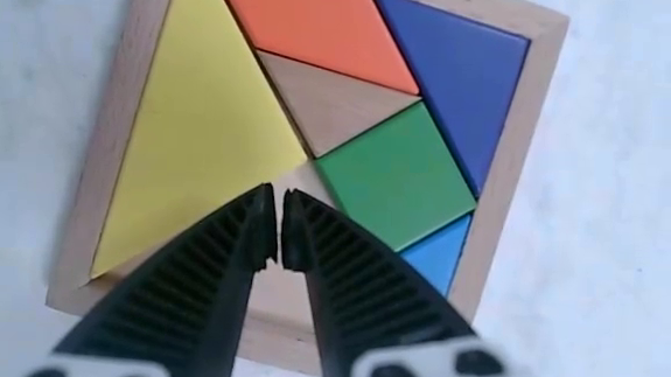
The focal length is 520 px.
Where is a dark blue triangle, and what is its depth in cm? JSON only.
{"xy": [465, 62], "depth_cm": 15.6}
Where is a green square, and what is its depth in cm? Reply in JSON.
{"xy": [395, 179], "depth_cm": 15.4}
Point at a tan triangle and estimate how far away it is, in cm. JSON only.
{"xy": [333, 106], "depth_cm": 15.3}
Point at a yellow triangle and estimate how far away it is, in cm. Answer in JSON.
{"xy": [212, 135], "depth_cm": 15.4}
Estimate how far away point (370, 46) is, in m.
0.15
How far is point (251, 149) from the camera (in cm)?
15.5
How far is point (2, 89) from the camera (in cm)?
15.7
